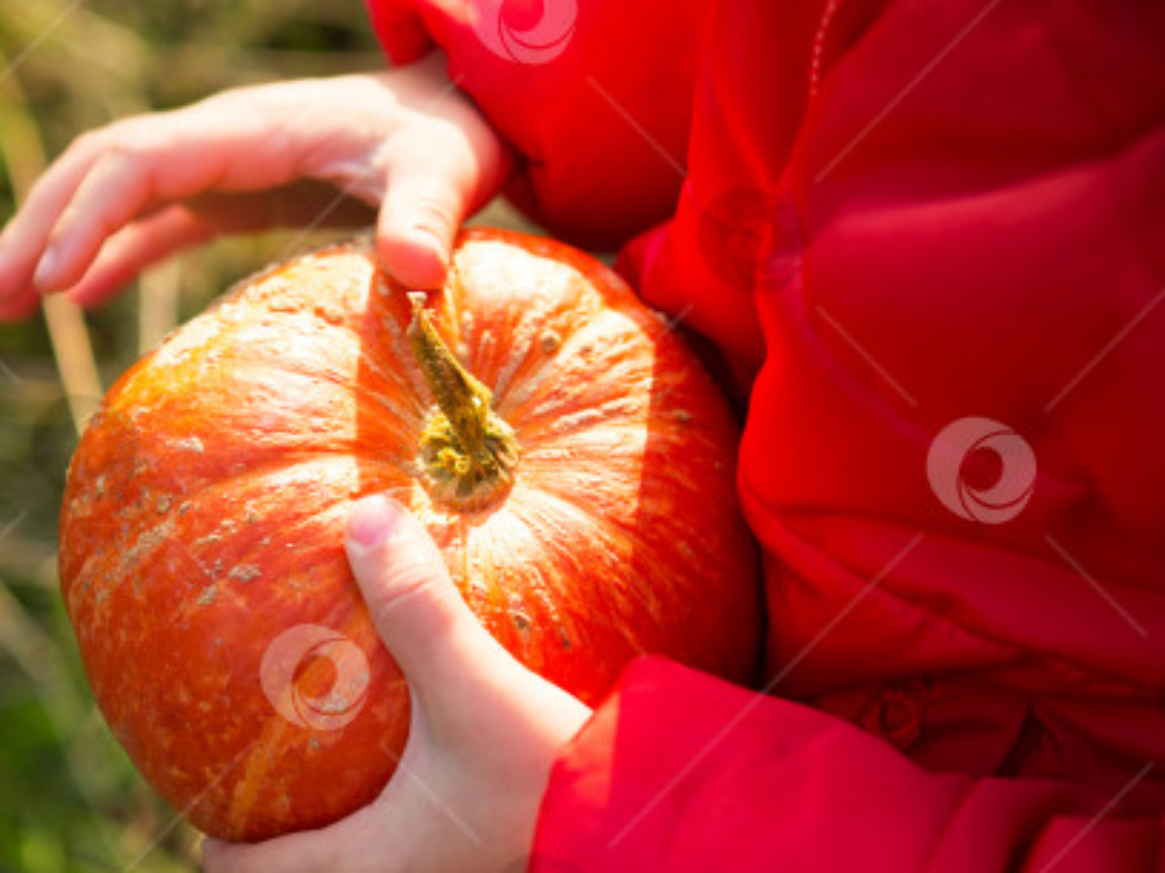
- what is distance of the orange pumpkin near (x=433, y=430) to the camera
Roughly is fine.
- about 20 in
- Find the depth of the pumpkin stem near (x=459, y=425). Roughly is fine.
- about 19 in
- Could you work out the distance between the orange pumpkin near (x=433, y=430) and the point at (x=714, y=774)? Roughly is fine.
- about 4 in
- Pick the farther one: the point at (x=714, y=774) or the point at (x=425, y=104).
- the point at (x=425, y=104)
